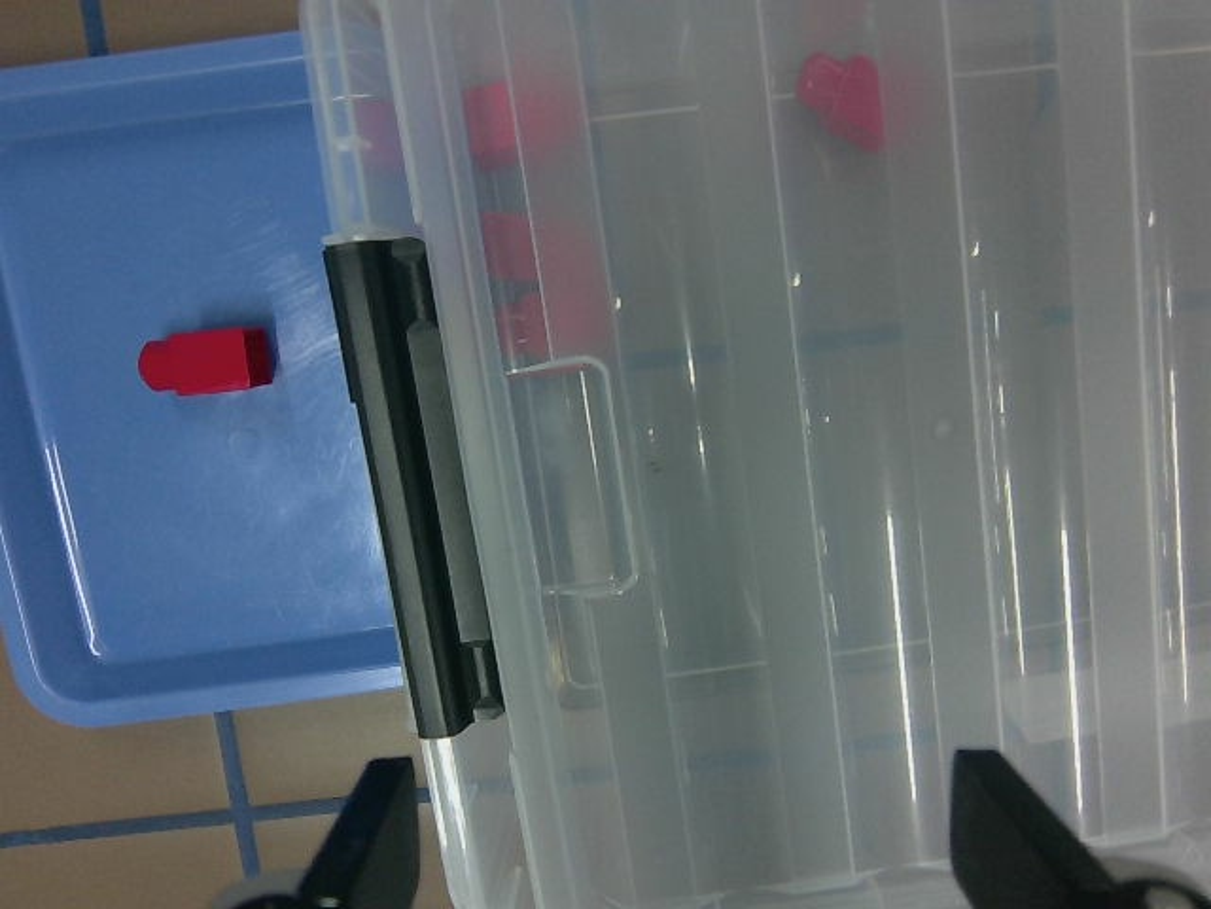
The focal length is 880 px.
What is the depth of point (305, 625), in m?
0.489
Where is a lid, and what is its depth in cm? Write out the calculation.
Location: (195, 557)
Endpoints: (122, 57), (209, 710)
Span in pixels = sqrt((209 - 122)^2 + (710 - 57)^2) = 659 px
Physical span ≈ 33.0 cm
Distance = focal length * physical span / span in pixels = 880 * 33.0 / 659 = 44.1 cm
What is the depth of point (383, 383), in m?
0.295
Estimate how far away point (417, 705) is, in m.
0.313
